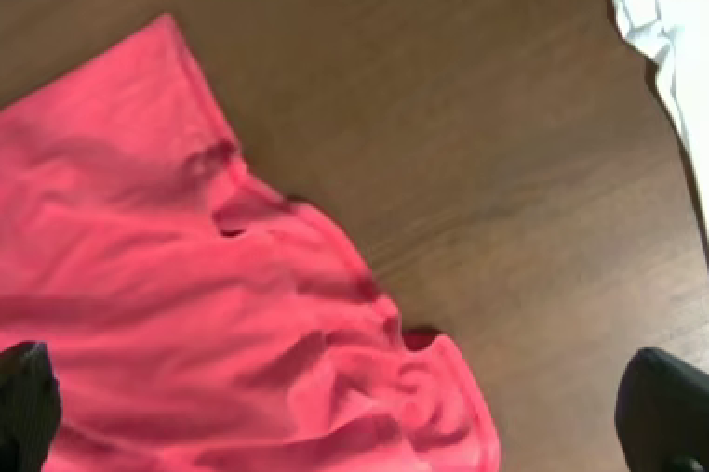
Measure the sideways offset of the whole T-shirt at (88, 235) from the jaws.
Left by 19.5 cm

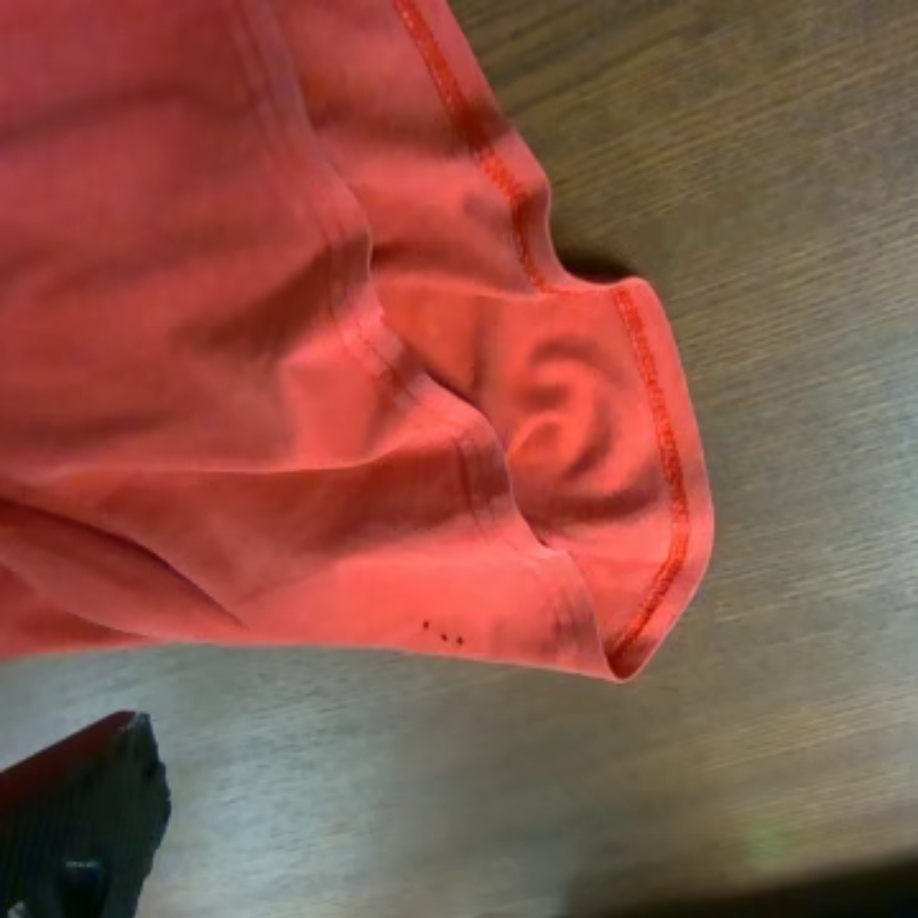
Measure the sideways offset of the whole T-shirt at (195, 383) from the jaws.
Left by 12.3 cm

